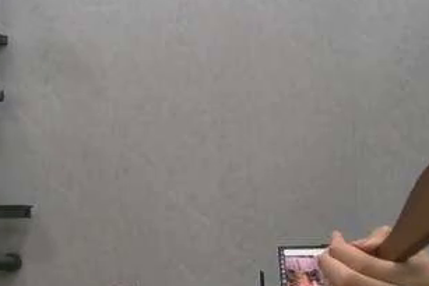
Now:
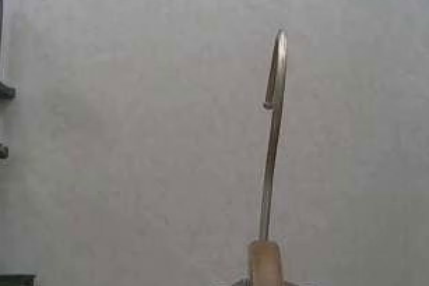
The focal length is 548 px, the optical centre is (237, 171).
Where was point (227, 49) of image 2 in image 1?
[203, 6]
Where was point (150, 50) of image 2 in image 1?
[133, 5]
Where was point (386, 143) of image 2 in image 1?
[341, 96]
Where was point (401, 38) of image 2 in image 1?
[359, 3]
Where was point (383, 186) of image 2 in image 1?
[337, 133]
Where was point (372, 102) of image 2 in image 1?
[330, 60]
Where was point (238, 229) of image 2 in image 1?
[211, 168]
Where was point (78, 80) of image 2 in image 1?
[67, 30]
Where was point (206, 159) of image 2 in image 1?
[183, 106]
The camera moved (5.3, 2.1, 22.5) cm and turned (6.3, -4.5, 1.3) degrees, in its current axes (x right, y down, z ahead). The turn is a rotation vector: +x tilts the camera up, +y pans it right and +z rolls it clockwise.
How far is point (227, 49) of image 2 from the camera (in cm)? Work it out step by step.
Same point in image 1: (203, 6)
Lens distortion: small
With the camera's turn undone = (203, 6) rotated by (-6.3, 4.5, -1.3) degrees = (243, 70)
Parallax in y = 70 - 49 = 21 px
Pixels from centre = 70 - 171 = -101 px
Depth = (focal length × move down - pixels from centre × move ahead) / parallax = (548 × 2.1 - (-101) × 22.5) / 21 = (1150.8 - (-2272.5)) / 21 = 3423.3 / 21 = 163.0 cm
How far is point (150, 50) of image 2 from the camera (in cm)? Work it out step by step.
Same point in image 1: (133, 5)
Lens distortion: small
With the camera's turn undone = (133, 5) rotated by (-6.3, 4.5, -1.3) degrees = (176, 72)
Parallax in x = 176 - 150 = 26 px
Pixels from centre = 176 - 237 = -61 px
Depth = (focal length × move right - pixels from centre × move ahead) / parallax = (548 × 5.3 - (-61) × 22.5) / 26 = (2904.4 - (-1372.5)) / 26 = 4276.9 / 26 = 164.5 cm
